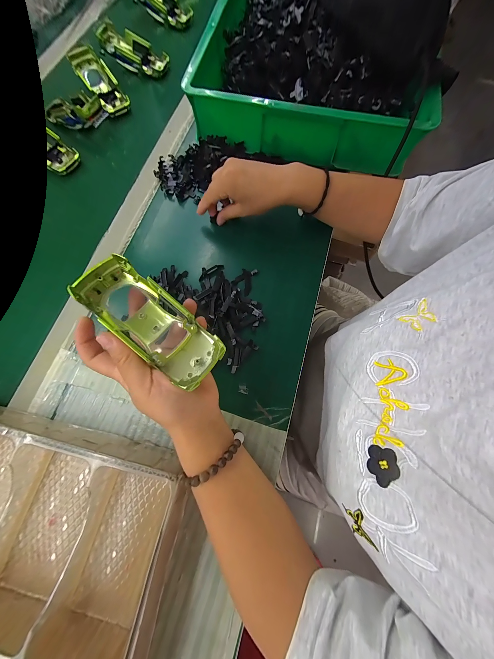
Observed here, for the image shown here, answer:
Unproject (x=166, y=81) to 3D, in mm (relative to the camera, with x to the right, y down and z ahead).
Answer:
(-173, -533, 463)

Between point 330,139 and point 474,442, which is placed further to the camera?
point 330,139

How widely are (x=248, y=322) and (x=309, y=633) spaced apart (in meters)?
0.275

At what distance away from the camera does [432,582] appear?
0.419ft

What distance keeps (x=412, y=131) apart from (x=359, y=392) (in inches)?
14.15

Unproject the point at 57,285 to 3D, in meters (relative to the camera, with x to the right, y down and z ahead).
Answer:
(-0.469, -0.108, 0.533)

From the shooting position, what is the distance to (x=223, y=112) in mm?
320

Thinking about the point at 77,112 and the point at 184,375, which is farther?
the point at 77,112

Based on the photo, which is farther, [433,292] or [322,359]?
[322,359]

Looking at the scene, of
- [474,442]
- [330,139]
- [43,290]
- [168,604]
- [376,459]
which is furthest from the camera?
[43,290]

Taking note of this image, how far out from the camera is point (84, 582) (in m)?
0.214

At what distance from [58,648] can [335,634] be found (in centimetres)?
22.6

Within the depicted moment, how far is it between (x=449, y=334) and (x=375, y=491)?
135mm

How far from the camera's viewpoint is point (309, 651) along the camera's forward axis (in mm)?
157

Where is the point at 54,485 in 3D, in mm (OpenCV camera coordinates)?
(-212, 172, 237)

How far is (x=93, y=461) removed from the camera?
203mm

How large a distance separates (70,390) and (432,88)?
639 millimetres

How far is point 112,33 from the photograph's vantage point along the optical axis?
434 mm

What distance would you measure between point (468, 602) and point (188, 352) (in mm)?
228

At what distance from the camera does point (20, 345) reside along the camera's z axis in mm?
474

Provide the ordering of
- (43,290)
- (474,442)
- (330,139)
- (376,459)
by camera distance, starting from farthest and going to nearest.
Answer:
1. (43,290)
2. (330,139)
3. (376,459)
4. (474,442)

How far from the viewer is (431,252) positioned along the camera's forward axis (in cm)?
25.6

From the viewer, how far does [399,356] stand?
0.194 m
